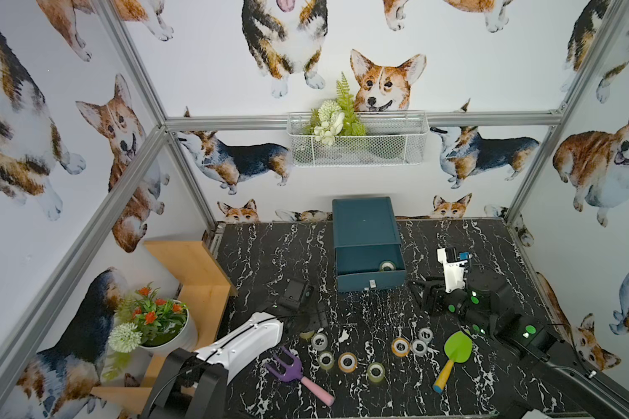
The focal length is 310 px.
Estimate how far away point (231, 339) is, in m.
0.524
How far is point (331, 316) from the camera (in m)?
0.979
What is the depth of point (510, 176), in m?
1.138
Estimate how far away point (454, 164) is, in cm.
109.7
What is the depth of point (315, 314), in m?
0.818
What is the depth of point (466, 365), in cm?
87.7
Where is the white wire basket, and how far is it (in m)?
(391, 139), 0.863 m
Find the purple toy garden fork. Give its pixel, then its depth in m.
(293, 369), 0.874 m
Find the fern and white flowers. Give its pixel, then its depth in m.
(338, 118), 0.791 m
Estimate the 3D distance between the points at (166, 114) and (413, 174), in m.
0.803
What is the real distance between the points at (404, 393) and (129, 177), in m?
0.885
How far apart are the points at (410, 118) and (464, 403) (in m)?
0.805
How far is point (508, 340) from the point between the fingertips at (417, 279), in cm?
25.0
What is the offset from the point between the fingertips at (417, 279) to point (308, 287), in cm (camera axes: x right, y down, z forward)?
-25.5, 1.9, 0.1
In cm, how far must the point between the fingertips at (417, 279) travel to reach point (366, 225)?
26.2
